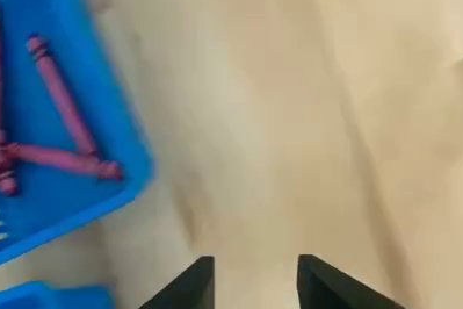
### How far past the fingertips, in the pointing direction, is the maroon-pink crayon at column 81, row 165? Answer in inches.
~2.7 in

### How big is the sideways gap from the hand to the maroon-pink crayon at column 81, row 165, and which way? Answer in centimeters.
Left: 7.5 cm

